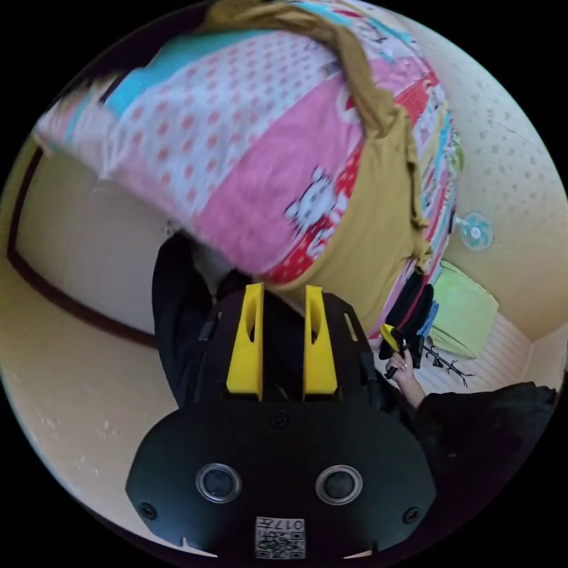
Operator: In this picture, how far from the camera is the spot at x=417, y=181, in cm?
Robot: Approx. 30.0 centimeters
Operator: How much distance separates the camera from the spot at x=387, y=157, in cm?
Robot: Approx. 21.1 centimeters
Operator: What's the straight distance from the spot at x=417, y=181 over to the spot at x=387, y=157, in cm?
Robot: Approx. 18.8 centimeters
